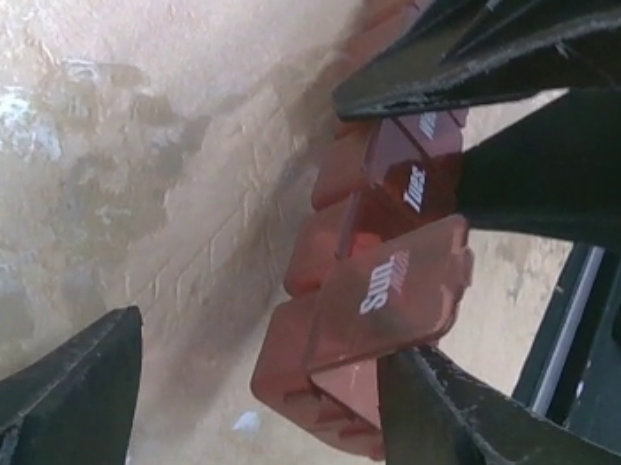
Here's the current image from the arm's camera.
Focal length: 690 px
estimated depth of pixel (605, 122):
19.9 centimeters
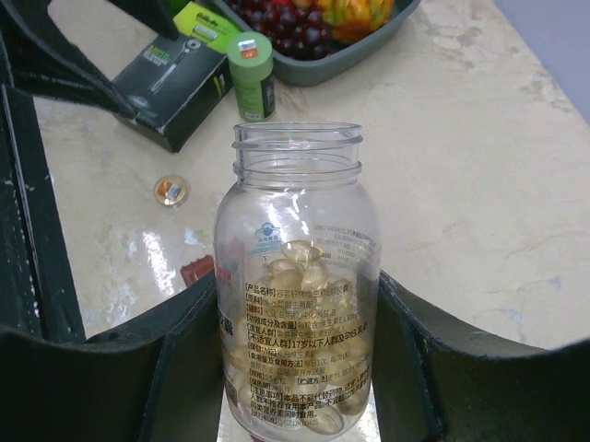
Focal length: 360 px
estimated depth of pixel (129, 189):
45.0 centimeters
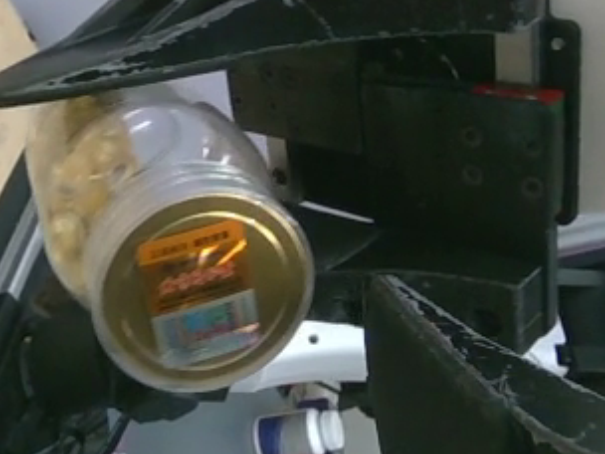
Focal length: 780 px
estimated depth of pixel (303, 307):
14.7 centimeters
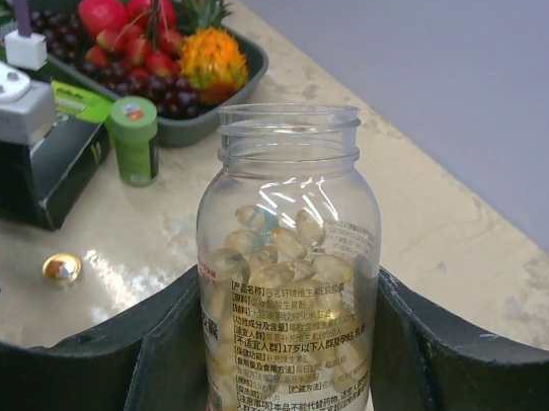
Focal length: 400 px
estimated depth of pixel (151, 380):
6.9 centimeters
